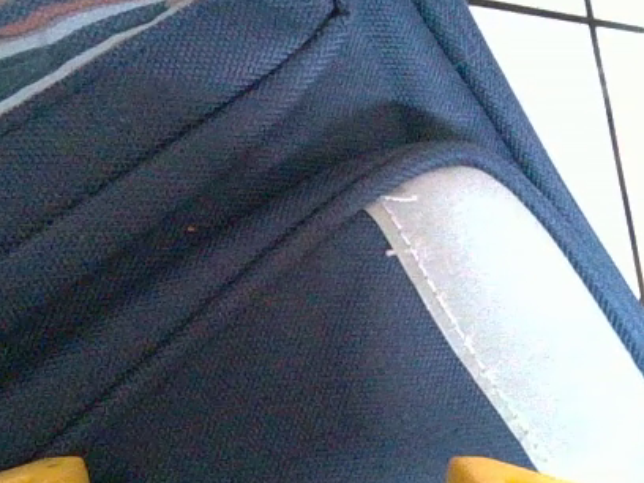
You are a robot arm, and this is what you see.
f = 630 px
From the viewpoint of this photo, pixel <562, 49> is 22.1 centimetres away.
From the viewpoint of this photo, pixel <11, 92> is 11.5 centimetres away.
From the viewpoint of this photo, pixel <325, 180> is 14.8 centimetres away.
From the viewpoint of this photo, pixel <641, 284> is 21.9 centimetres away.
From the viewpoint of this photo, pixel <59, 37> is 12.2 centimetres away.
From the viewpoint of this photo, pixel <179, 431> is 11.6 centimetres away.
